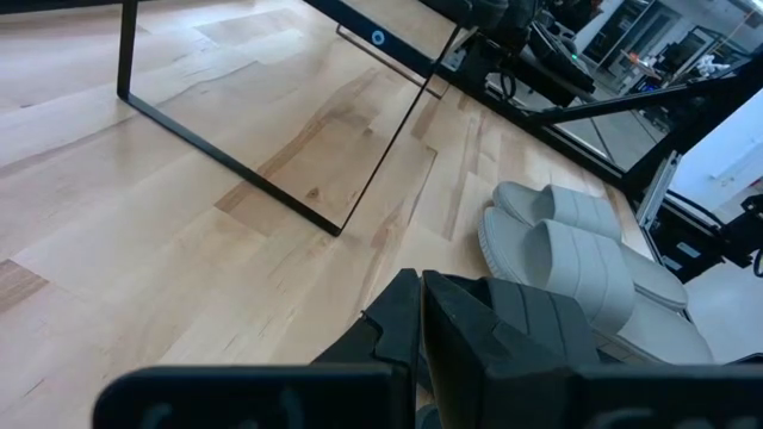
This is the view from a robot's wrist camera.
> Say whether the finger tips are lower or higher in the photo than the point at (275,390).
higher
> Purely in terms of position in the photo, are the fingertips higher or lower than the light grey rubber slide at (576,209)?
lower
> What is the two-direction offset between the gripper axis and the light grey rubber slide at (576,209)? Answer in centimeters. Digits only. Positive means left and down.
-19.6, 7.7
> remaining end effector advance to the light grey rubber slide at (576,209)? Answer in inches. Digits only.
11.8
